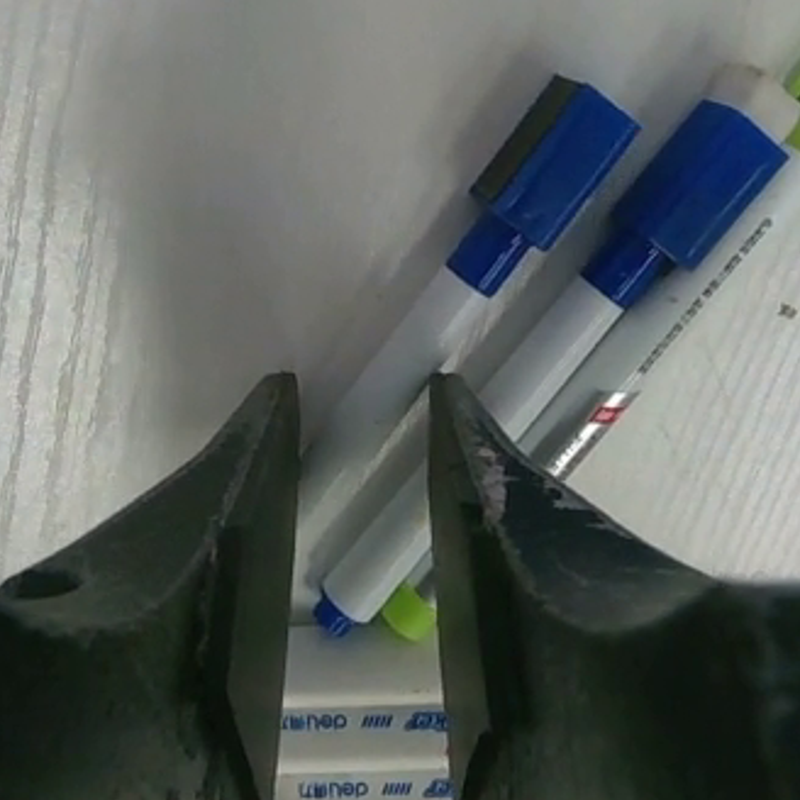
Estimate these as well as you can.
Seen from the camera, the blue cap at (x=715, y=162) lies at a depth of 0.138 m.
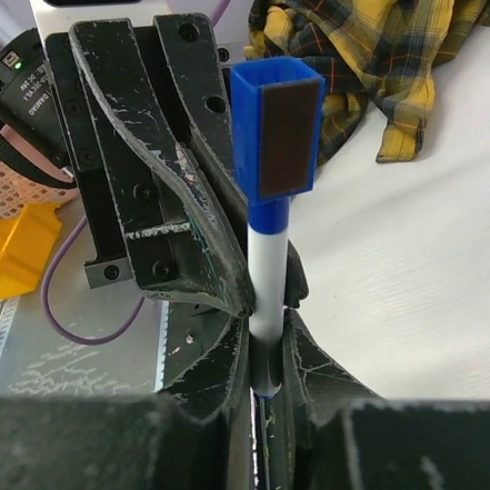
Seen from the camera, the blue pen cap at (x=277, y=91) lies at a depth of 0.067 m.
